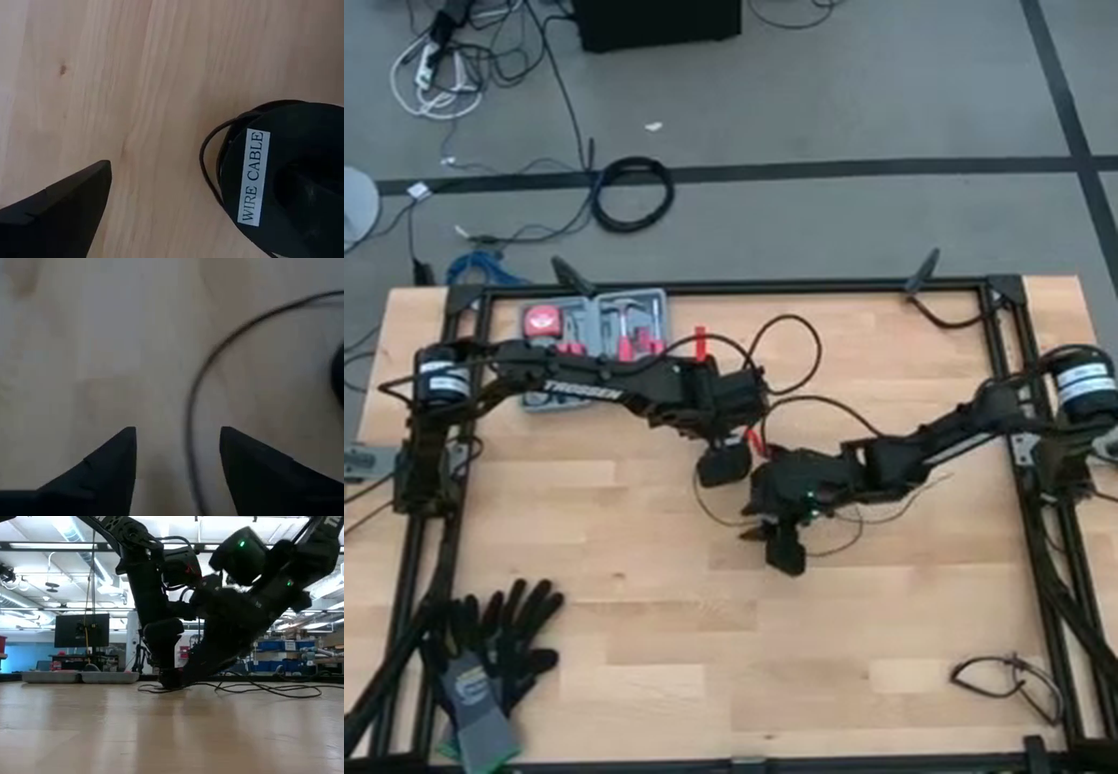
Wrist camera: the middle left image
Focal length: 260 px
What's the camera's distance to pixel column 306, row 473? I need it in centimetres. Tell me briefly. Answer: Close to 6.9 cm.
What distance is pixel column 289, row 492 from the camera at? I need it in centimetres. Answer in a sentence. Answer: I'd say 6.2 cm.
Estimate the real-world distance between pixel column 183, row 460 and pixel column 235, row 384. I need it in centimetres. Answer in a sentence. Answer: The distance is about 4.6 cm.
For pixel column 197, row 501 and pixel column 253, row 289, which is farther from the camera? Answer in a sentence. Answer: It's pixel column 253, row 289.
